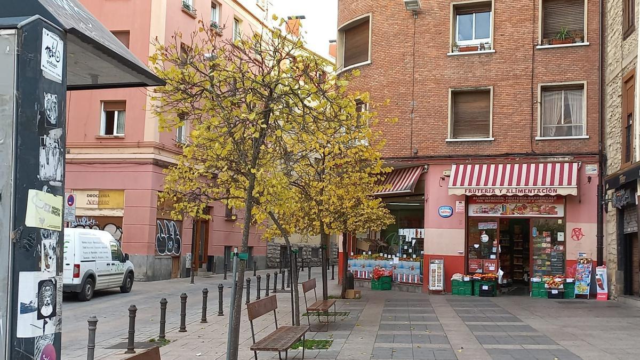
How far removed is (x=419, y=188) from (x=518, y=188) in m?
3.73

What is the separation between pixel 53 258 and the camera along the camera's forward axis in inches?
139

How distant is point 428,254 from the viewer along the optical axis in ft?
69.5

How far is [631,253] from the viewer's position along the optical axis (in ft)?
59.9

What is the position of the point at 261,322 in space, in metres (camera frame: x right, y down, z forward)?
(-1.32, 3.21, 14.34)

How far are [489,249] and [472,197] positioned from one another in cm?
179

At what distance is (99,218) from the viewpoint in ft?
85.1

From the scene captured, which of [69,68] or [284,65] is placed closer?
[69,68]

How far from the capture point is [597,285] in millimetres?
19047

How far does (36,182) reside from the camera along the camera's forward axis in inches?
134

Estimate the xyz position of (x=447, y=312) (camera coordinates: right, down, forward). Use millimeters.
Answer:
(3186, 3313, 15852)

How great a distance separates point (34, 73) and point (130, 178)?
2300 centimetres

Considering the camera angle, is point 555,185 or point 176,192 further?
point 555,185

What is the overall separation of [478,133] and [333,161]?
7.90 metres

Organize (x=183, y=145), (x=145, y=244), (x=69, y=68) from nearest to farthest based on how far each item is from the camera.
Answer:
(x=69, y=68)
(x=183, y=145)
(x=145, y=244)

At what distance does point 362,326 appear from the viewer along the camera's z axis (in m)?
13.1

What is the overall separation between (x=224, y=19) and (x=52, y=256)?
97.2 feet

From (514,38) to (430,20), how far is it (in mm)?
2927

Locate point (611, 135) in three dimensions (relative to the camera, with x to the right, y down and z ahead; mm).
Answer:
(8779, -1349, 19141)

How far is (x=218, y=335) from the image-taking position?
12.1 metres

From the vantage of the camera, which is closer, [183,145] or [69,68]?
[69,68]

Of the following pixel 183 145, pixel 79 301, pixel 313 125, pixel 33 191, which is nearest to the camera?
pixel 33 191

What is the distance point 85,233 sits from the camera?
59.6 feet
